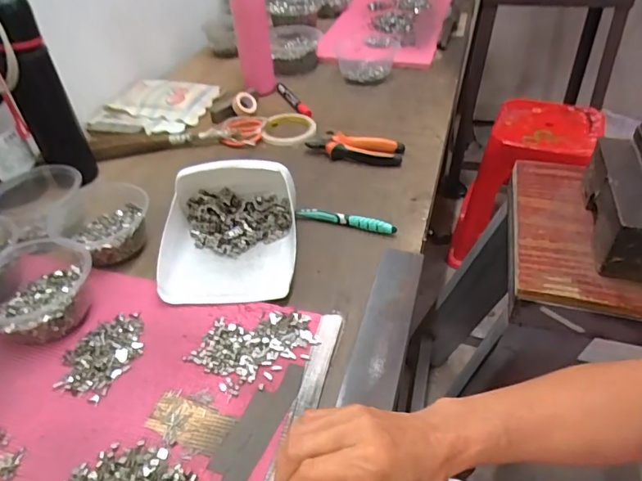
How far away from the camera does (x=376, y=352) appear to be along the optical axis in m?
0.458

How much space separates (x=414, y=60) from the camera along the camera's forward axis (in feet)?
3.295

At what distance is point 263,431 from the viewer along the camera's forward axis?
1.320 ft

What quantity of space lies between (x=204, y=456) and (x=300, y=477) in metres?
0.116

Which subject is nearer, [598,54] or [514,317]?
[514,317]

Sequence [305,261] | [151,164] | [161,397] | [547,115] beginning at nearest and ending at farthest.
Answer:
1. [161,397]
2. [305,261]
3. [151,164]
4. [547,115]

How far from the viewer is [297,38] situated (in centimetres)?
101.0

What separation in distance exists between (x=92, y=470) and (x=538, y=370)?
534 mm

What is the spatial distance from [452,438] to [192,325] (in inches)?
10.99

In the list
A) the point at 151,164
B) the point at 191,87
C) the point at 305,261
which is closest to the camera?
the point at 305,261

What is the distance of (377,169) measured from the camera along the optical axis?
0.701 meters

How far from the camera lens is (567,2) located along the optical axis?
141.4cm

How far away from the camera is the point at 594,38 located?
154.2 cm

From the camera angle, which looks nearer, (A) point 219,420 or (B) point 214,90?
(A) point 219,420

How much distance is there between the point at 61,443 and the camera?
398 mm

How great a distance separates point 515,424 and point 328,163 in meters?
0.472

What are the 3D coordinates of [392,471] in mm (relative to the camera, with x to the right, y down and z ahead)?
(46, 148, 301)

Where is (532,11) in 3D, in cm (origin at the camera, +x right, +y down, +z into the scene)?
(66.4, -72.1, 147.9)

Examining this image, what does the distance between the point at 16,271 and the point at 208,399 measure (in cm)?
28.3

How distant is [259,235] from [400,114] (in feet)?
1.260

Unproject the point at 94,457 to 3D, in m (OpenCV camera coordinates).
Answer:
(-0.186, 0.179, 0.387)

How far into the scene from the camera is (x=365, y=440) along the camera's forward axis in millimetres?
304
